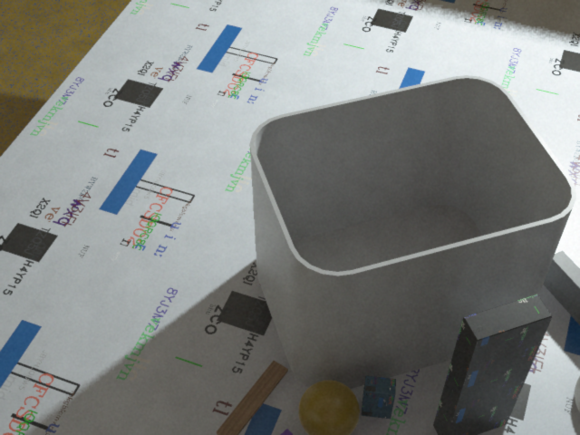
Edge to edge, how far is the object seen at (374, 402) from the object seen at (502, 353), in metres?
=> 0.047 meters.
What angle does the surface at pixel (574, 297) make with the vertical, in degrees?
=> 0 degrees.
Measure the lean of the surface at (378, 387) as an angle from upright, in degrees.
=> 89 degrees.
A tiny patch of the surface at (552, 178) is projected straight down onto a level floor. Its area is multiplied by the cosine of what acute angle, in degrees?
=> 90 degrees.
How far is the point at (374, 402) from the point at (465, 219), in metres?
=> 0.321 meters.
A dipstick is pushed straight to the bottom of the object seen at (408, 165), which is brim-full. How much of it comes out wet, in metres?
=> 0.224 meters.
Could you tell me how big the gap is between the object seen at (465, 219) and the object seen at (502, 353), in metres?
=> 0.068 meters.
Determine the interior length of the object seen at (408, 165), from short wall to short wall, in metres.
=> 0.296 meters.
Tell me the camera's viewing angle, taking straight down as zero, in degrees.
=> 40 degrees.
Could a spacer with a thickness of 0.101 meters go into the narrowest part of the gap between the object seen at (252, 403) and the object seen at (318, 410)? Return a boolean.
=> False
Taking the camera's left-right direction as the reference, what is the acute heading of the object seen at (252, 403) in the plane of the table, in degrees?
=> 55 degrees.
